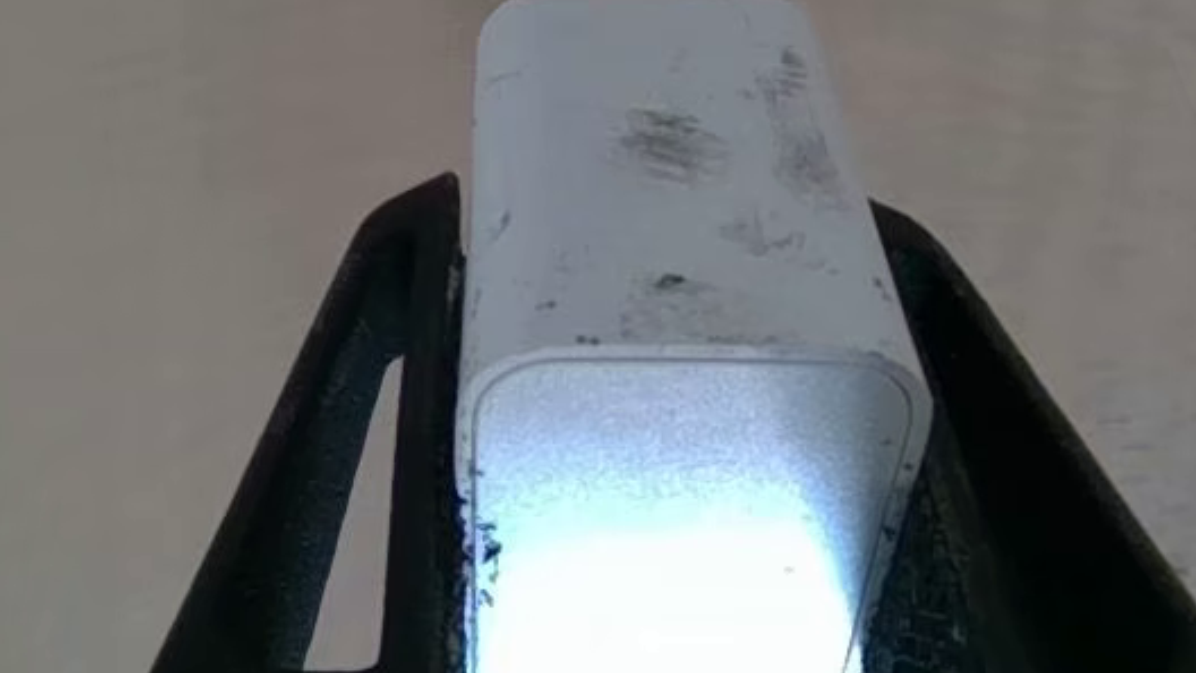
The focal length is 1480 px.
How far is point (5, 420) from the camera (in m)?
0.223
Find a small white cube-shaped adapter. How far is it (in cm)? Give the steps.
Pixel: (682, 415)
Opposite edges: (458, 436), (927, 436)
Size in the image = 927 − 458 = 469 px
Physical size ≈ 3.1 cm
Distance = focal length × physical size / size in the image = 1480 × 3.1 / 469 = 9.8 cm
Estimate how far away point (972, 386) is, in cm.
10.7
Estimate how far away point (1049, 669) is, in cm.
9.1
